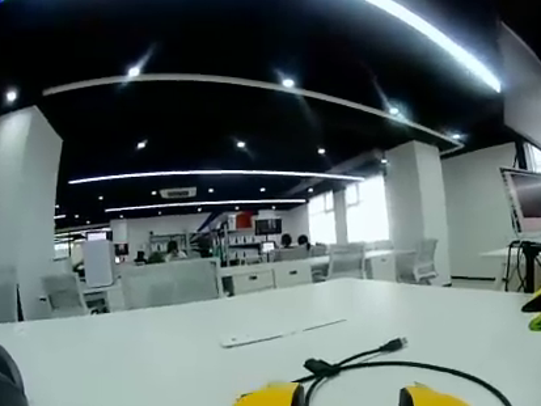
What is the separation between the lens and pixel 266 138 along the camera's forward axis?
199.99 inches

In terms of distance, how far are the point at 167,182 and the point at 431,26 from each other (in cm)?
628.8

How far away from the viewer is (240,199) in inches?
289.31

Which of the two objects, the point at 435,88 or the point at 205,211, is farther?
the point at 205,211

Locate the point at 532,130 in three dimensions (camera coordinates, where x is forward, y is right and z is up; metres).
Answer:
(0.618, 0.861, 0.319)

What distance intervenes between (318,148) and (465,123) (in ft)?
9.586

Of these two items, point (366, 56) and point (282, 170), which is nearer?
point (366, 56)

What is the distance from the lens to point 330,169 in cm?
667.0

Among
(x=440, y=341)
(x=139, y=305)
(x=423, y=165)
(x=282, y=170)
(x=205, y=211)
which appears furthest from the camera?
(x=205, y=211)

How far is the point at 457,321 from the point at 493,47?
3.358m

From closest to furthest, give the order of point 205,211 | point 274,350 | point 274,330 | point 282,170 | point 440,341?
point 440,341
point 274,350
point 274,330
point 282,170
point 205,211

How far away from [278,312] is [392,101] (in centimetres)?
393.7

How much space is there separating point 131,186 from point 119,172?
1087 mm

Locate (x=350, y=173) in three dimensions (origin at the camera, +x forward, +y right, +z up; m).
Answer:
(6.665, 1.945, 0.759)

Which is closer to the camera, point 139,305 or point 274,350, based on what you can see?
point 274,350

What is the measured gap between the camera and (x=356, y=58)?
2.974 meters

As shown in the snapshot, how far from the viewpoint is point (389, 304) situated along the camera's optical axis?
69.7 cm

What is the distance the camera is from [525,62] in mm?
634

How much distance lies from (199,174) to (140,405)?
6.456 m

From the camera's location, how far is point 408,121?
400.6 cm

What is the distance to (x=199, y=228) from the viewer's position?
769.9 centimetres

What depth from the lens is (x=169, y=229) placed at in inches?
292.00

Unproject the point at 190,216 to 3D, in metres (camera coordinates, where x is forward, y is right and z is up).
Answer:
(7.636, -2.280, -0.309)
